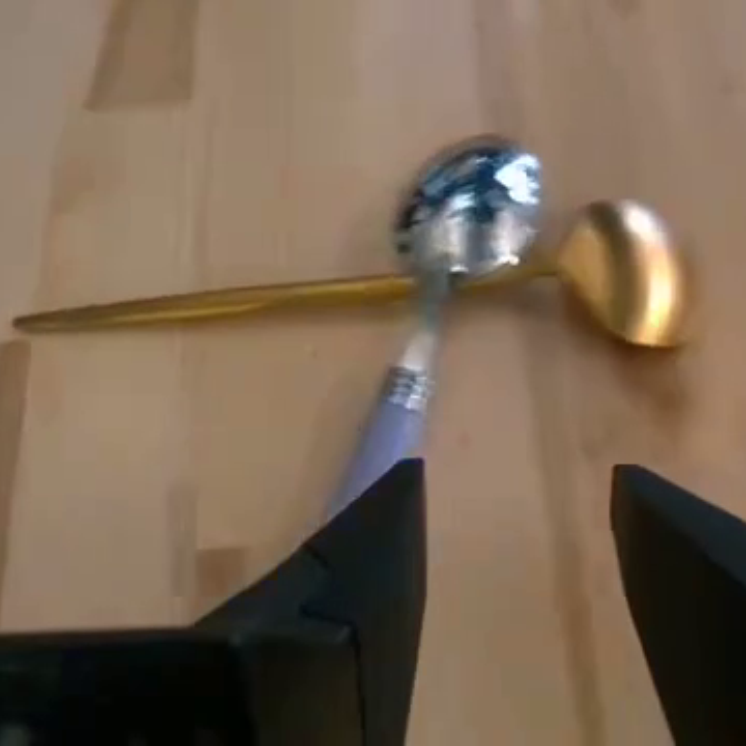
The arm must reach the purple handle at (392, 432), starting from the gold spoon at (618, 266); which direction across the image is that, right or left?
left

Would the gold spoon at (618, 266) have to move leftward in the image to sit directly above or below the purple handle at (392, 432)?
yes

